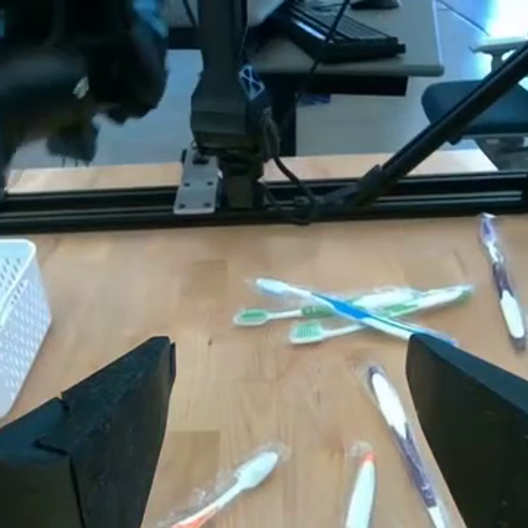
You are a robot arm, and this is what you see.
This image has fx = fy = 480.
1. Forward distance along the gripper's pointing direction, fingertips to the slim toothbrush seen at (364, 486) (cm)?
15.4
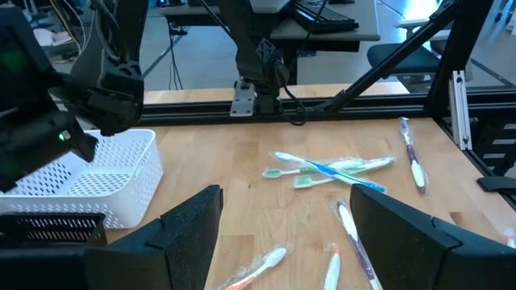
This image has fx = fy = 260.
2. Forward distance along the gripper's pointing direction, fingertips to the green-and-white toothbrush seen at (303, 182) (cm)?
29.2
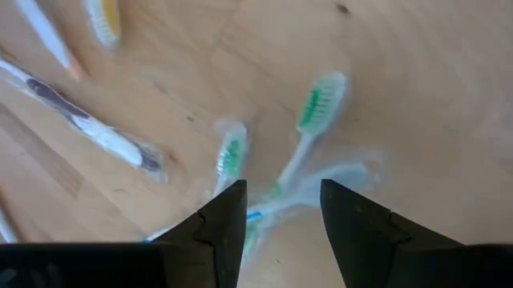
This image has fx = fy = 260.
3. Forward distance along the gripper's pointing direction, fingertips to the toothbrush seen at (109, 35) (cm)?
6.8
